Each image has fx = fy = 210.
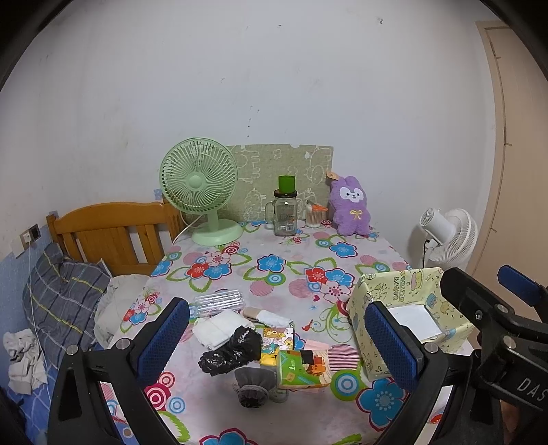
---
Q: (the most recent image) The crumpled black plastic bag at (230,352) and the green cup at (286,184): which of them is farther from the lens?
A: Probably the green cup.
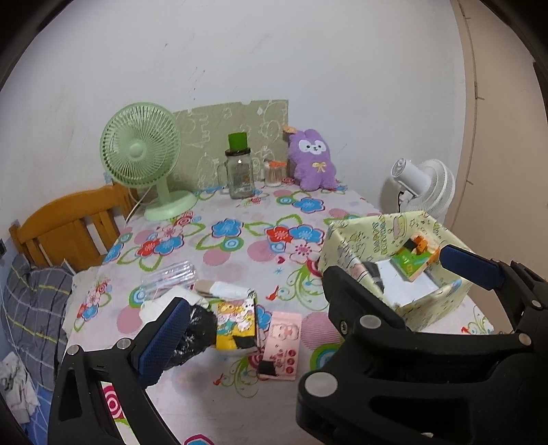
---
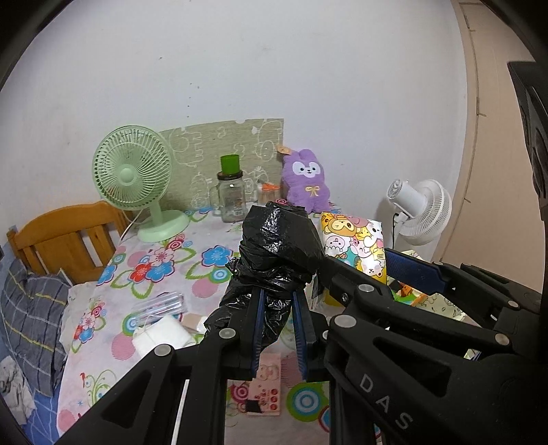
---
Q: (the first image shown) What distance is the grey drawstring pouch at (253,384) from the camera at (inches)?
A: The grey drawstring pouch at (253,384) sits about 8.9 in away.
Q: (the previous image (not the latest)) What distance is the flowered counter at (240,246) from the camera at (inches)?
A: Estimated at 16.0 in.
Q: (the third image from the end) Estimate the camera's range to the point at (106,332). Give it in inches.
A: Depth: 16.1 in.
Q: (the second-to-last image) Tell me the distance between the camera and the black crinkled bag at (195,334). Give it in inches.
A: 8.5 in.
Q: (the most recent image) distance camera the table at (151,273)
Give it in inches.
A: Its depth is about 16.1 in.
